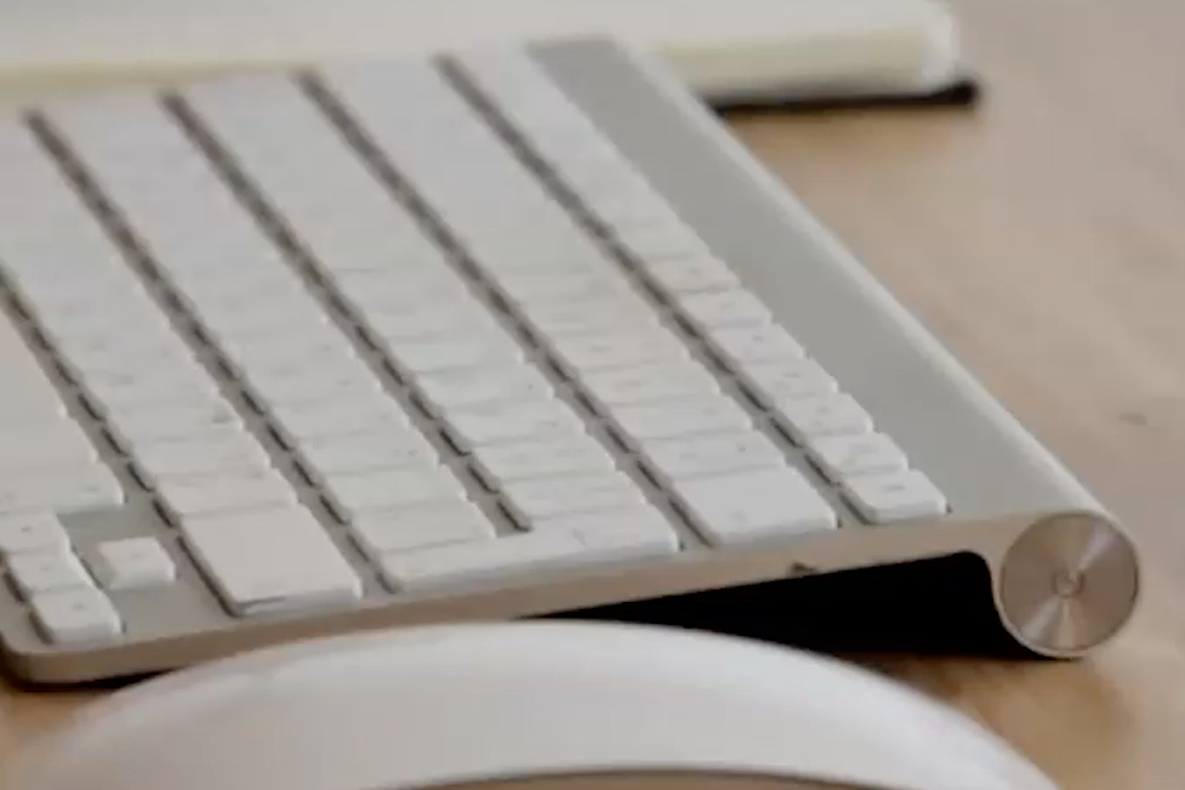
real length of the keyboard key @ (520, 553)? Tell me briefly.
I make the keyboard key @ (520, 553) about 3.2 cm.
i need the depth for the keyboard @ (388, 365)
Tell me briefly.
55.8 cm, roughly.
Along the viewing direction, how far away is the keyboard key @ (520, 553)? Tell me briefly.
About 51.6 cm.
